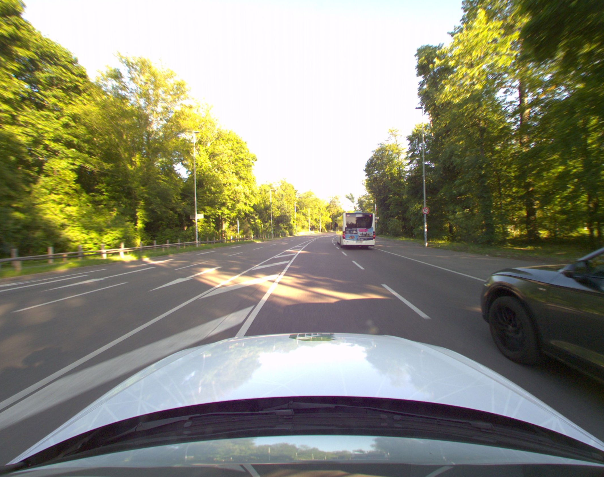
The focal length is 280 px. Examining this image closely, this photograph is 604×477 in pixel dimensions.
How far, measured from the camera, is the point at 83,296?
23.5ft

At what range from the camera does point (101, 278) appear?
10226 mm

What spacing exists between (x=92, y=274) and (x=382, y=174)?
40960 mm

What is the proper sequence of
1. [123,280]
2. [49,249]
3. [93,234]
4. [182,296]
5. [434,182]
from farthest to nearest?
[434,182] → [93,234] → [49,249] → [123,280] → [182,296]

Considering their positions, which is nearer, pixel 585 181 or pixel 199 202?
pixel 585 181

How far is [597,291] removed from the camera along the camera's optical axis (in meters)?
2.24

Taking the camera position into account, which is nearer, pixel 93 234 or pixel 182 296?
pixel 182 296

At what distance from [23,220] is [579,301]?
2323cm

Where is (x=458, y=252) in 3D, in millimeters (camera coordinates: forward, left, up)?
(18662, -10693, -929)

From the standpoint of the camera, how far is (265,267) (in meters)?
12.1

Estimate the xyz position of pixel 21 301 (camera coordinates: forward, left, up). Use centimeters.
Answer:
(679, 667, -147)

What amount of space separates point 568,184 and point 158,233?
3363 cm

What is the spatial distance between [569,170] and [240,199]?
1210 inches

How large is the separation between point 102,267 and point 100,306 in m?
10.0

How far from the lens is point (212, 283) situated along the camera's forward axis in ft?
28.1

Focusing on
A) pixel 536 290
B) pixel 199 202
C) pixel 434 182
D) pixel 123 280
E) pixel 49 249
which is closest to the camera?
pixel 536 290

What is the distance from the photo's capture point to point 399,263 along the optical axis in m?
12.8

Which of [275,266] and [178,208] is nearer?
[275,266]

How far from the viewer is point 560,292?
2.55 metres

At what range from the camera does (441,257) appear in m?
15.5

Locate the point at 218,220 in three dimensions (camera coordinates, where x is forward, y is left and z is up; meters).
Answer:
(44.08, 13.20, 2.81)

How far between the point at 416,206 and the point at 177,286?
24842 millimetres

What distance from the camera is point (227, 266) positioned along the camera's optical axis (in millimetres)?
12651
